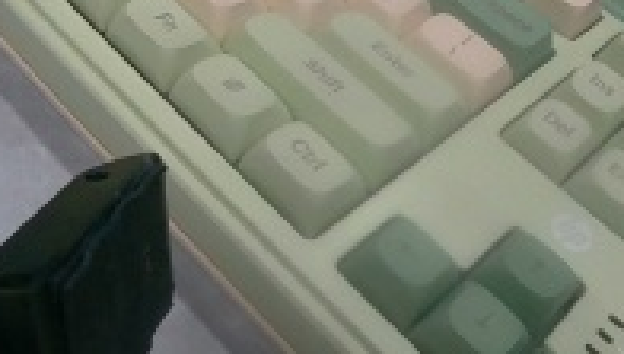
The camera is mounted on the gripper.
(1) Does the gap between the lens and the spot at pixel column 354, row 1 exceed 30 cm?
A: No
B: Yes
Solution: A
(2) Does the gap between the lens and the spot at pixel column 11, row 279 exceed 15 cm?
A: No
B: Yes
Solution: A
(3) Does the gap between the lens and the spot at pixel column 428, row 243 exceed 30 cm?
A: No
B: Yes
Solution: A
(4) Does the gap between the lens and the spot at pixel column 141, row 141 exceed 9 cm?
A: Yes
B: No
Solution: A
